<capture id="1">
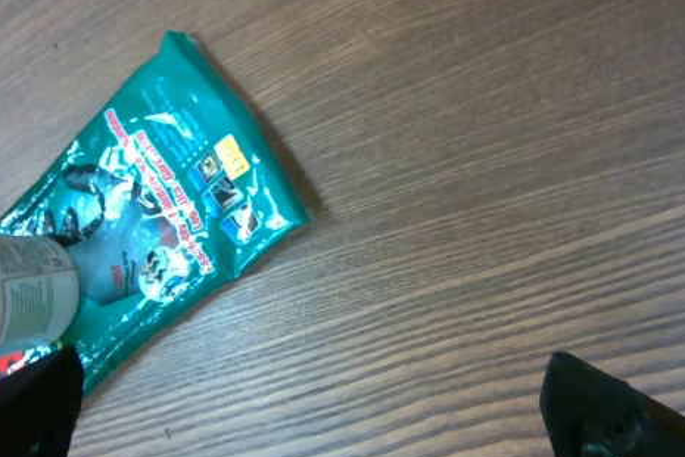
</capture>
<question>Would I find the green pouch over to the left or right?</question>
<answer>left</answer>
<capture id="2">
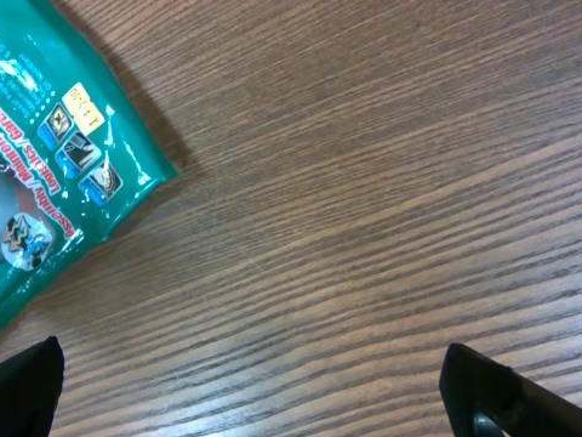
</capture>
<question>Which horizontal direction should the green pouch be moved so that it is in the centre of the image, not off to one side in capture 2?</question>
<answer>right</answer>
